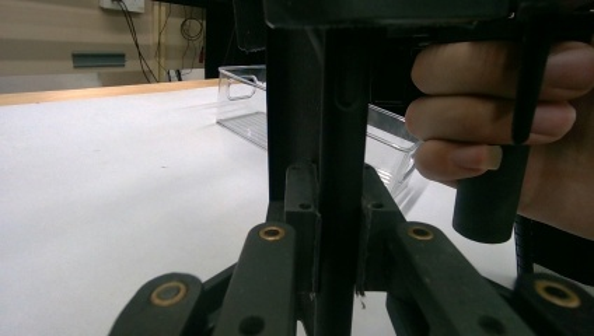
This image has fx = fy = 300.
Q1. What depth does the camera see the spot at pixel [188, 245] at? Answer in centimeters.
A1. 21.4 centimeters

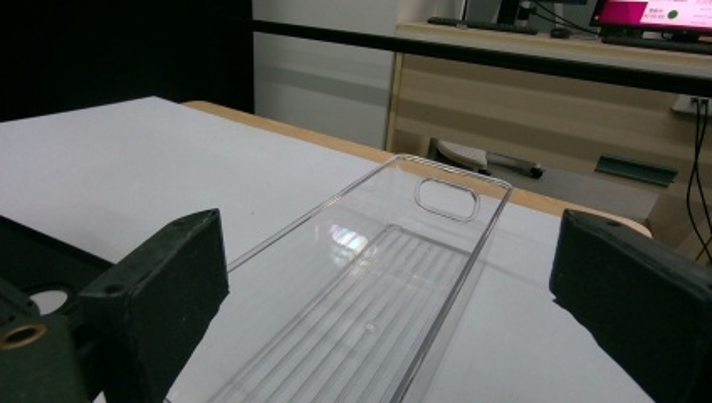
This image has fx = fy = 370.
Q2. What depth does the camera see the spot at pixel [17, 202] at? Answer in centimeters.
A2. 33.6 centimeters

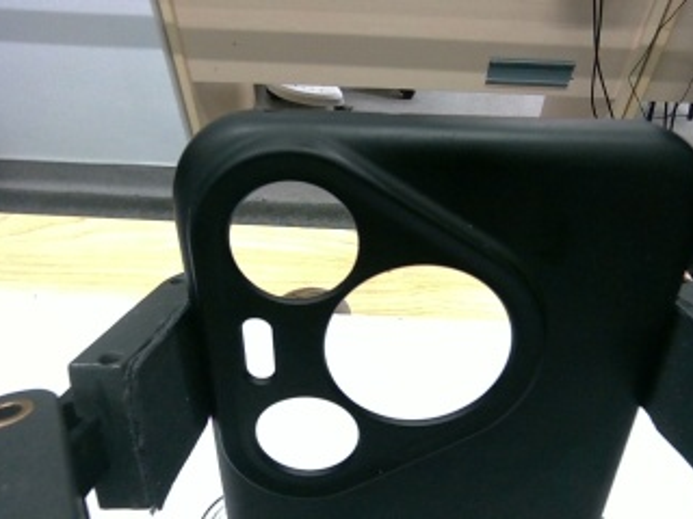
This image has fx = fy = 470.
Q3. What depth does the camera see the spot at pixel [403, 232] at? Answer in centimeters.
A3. 7.2 centimeters

